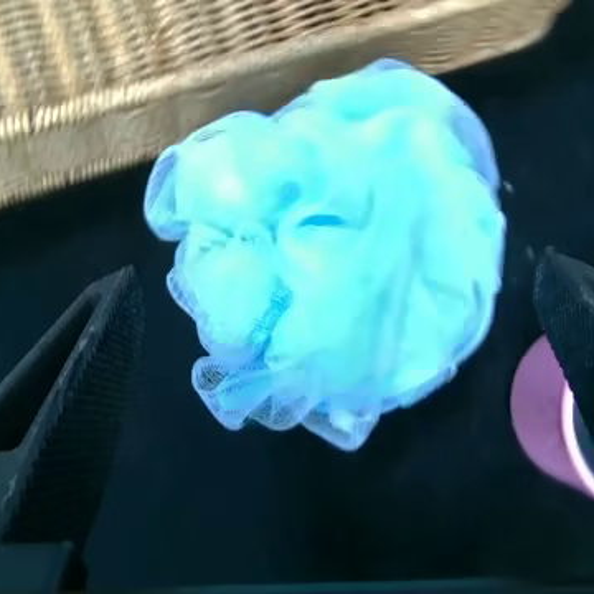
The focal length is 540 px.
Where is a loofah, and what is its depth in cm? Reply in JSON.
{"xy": [339, 248], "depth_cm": 17.0}
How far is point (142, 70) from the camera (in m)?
0.26
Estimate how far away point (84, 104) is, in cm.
19.6
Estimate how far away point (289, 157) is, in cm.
17.4
